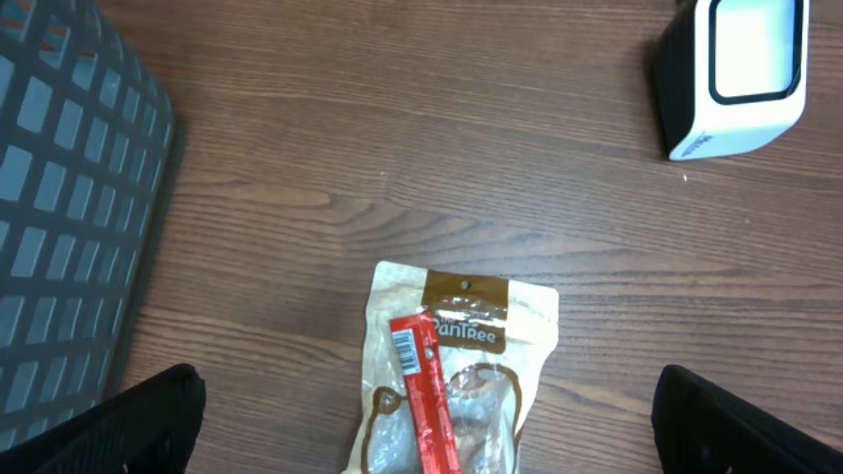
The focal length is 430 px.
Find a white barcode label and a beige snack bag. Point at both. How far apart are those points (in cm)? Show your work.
White barcode label: at (402, 336), depth ≈ 32.7 cm
Beige snack bag: at (495, 314), depth ≈ 34.7 cm
Difference in the image plane ≈ 7.6 cm
Depth difference = 34.7 − 32.7 = 2.0 cm
Distance = √(difference in the image plane² + depth difference²) = √(7.6² + 2.0²) = 7.9 cm
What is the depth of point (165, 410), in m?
0.081
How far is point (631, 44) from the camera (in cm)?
40.7
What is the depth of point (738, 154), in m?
0.389
